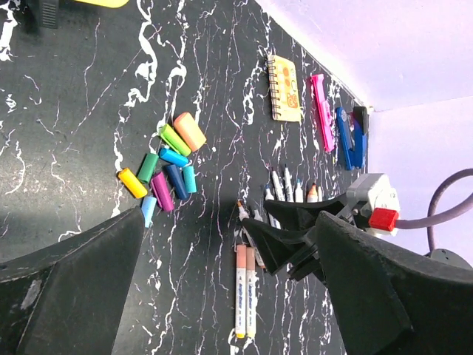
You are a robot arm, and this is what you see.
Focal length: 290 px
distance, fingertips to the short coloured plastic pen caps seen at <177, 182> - 0.175 m
